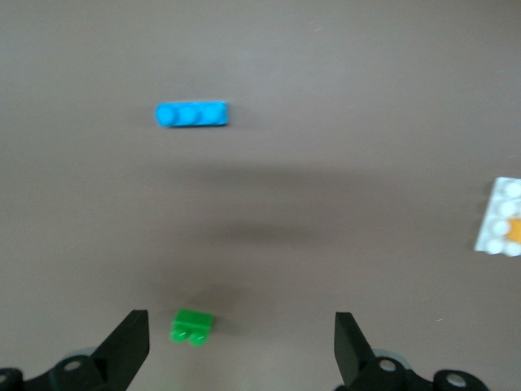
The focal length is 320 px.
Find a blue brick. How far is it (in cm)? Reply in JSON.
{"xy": [183, 113], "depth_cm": 43.3}
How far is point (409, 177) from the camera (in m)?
0.502
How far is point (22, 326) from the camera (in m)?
0.590
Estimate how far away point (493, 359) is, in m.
0.590
